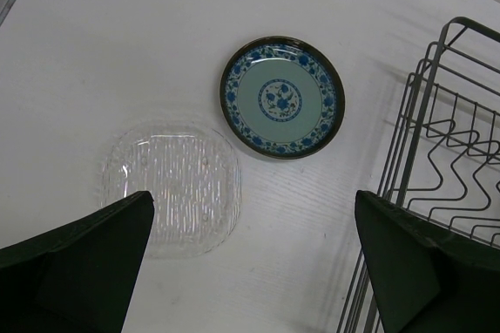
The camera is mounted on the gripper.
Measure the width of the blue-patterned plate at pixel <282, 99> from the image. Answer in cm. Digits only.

14.9

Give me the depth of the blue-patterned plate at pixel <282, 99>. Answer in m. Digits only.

0.410

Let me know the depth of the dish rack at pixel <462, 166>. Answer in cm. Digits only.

44.7

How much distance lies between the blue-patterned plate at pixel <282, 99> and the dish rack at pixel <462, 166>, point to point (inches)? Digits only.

10.1

